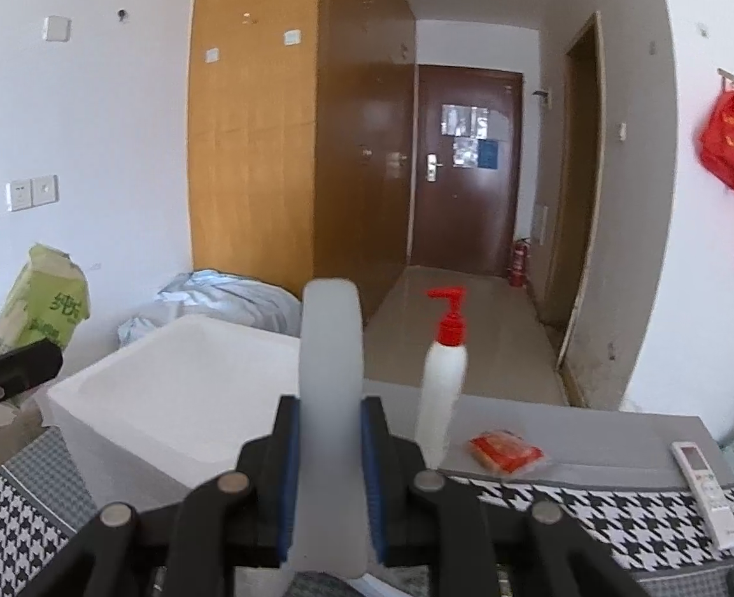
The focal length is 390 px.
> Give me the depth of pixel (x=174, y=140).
Its depth is about 135.4 centimetres.
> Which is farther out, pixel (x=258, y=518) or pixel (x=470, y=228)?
That would be pixel (x=470, y=228).
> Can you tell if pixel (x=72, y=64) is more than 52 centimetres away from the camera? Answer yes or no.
Yes
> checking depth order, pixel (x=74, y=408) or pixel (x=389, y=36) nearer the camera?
The closer one is pixel (x=74, y=408).
